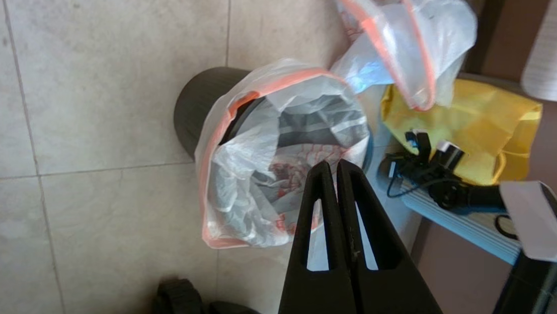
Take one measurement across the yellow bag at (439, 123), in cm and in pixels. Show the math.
Physical size ≈ 36.3 cm
Opposite edges: (381, 110), (531, 146)
Apparent size = √((531 - 381)² + (146 - 110)²) = 154 px
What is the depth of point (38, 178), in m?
0.52
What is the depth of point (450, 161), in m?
0.75
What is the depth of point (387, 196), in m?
1.05
